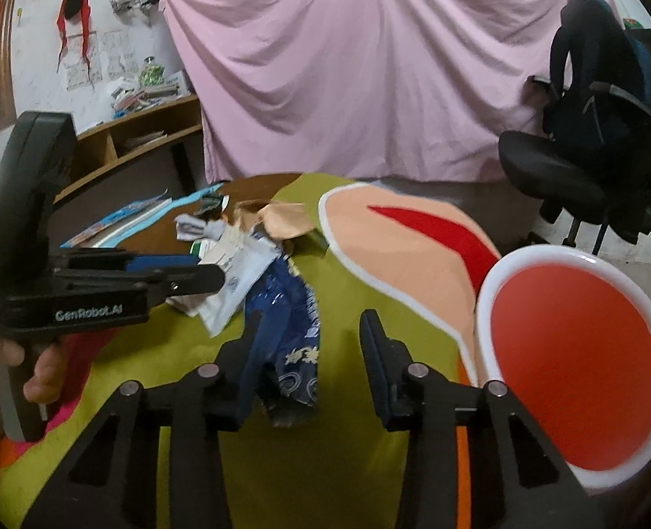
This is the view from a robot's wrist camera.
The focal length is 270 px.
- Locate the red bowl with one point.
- (539,252)
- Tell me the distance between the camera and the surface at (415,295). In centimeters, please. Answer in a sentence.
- The surface at (415,295) sits about 17.0 centimetres away.
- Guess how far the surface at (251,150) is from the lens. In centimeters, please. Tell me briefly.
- Roughly 103.7 centimetres.
